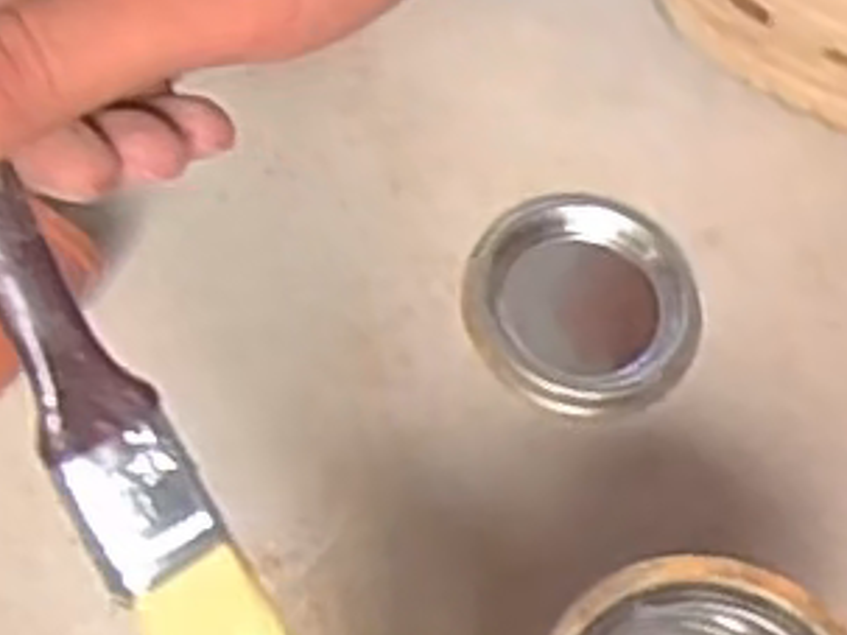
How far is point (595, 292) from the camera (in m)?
0.512
